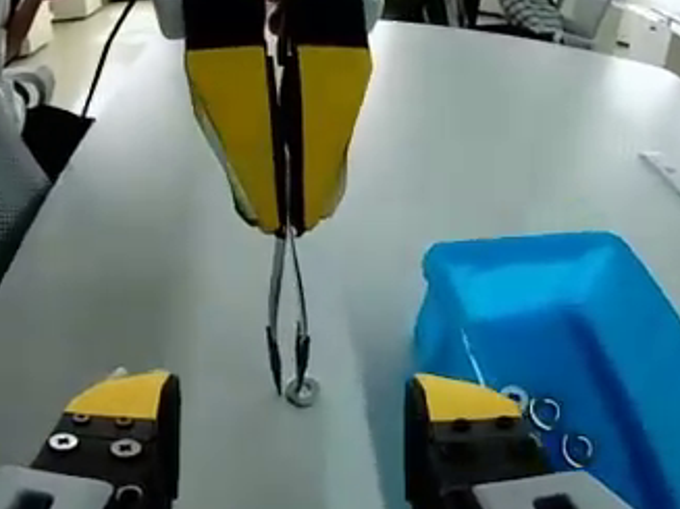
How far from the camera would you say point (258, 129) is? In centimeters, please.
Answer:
~10.1cm.
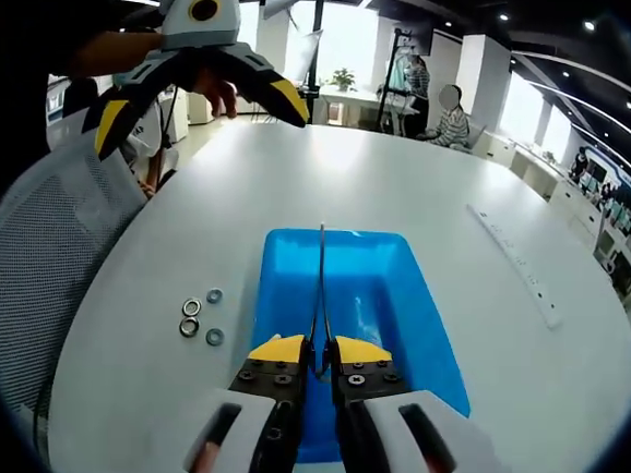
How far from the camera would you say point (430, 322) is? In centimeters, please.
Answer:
~13.8cm.
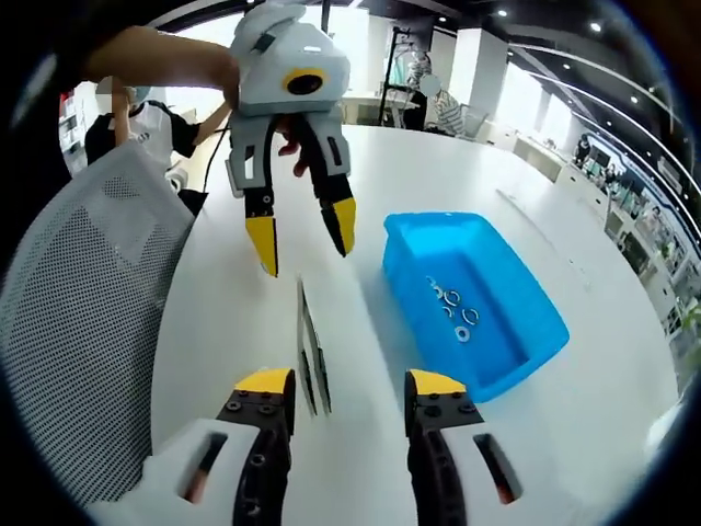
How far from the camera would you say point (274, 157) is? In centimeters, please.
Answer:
~42.3cm.
